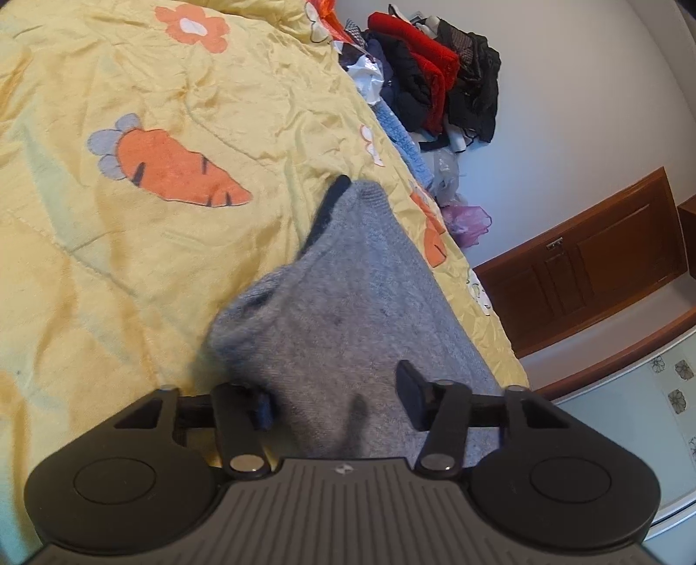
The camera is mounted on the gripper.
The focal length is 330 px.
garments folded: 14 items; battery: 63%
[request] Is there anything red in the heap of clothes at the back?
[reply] Yes, there is.
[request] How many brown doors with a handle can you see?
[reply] Just one.
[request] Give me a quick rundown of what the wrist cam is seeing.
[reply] A grey knit garment is lying on a yellow bedspread printed with carrots and flowers, right in front of the black gripper. Behind it there's a pile of clothes in red, black and other colours, plus some plastic bags. A brown wooden door and a pale wall are in the background, and the view is tilted.
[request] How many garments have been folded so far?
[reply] 14 items.
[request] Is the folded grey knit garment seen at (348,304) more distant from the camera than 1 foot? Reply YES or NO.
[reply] NO.
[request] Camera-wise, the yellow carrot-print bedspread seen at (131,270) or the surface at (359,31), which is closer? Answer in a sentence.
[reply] Pretty sure it's the yellow carrot-print bedspread seen at (131,270).
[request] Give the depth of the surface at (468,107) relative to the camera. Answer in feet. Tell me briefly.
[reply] 4.9 feet, roughly.
